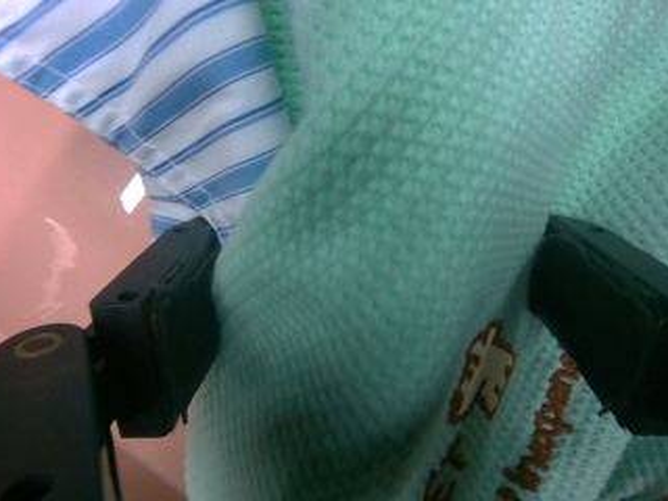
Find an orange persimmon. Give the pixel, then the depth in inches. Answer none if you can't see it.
none
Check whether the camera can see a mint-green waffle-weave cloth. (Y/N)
Y
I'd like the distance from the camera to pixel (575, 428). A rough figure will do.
about 3 in
